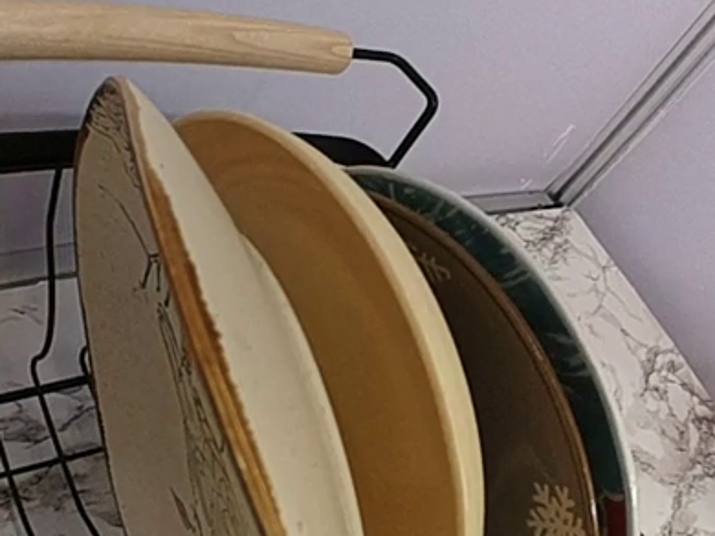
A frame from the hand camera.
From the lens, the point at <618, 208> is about 73cm away.
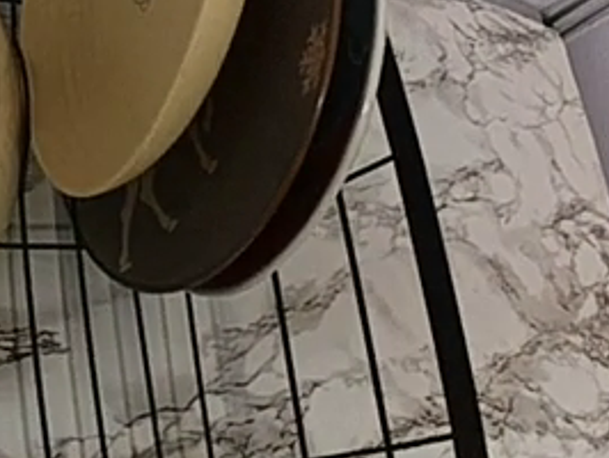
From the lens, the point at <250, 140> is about 24cm away.
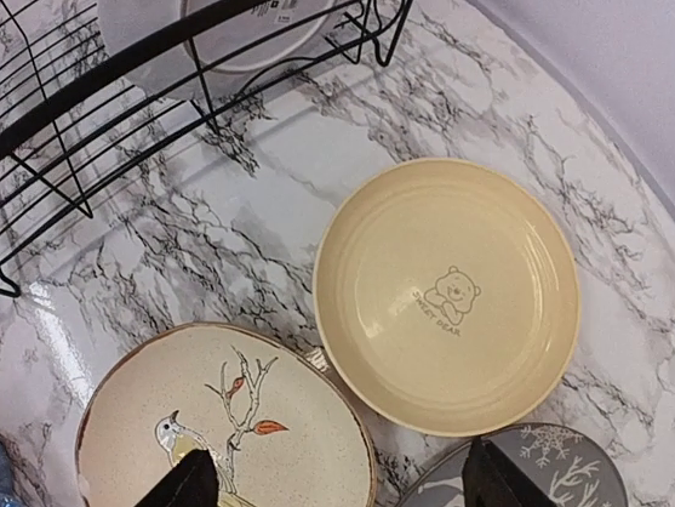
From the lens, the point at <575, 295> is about 28cm away.
